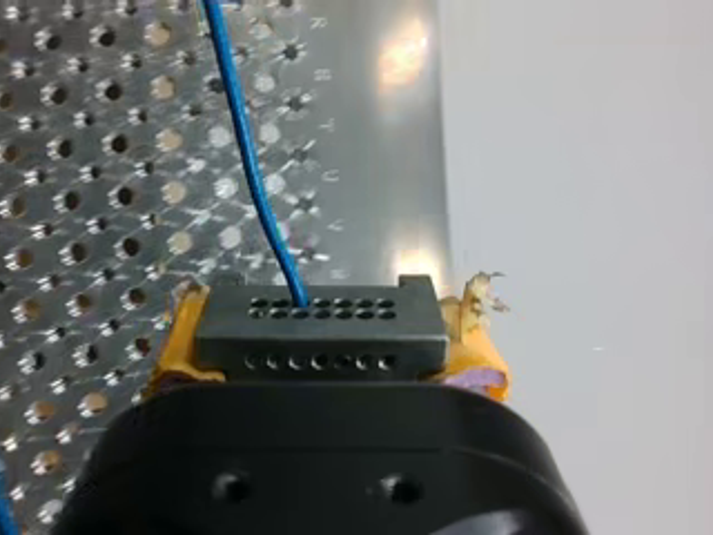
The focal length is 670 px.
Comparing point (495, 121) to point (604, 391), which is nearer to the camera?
point (495, 121)

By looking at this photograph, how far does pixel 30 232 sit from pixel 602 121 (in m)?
0.244

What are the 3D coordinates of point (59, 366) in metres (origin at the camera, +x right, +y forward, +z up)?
(-0.116, 0.255, -0.039)

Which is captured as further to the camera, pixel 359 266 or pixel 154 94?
pixel 359 266

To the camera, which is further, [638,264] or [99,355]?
[638,264]

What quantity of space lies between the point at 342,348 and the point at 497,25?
220 millimetres

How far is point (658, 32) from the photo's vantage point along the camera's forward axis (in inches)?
11.96

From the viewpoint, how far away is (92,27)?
0.821ft

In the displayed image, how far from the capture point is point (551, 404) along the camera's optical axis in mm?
310

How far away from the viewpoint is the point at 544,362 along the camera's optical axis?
0.307 metres

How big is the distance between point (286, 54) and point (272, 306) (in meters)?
0.175

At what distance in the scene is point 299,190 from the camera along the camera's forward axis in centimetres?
27.1

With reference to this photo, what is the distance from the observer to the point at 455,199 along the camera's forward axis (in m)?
0.291

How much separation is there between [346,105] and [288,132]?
1.04 inches

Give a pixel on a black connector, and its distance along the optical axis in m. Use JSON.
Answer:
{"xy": [317, 324], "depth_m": 0.114}

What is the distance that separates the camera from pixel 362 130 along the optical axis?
0.904 feet

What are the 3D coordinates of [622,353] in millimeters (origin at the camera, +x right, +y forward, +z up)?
(122, 314, -39)

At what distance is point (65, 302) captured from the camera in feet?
0.833

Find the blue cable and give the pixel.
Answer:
(248, 168)
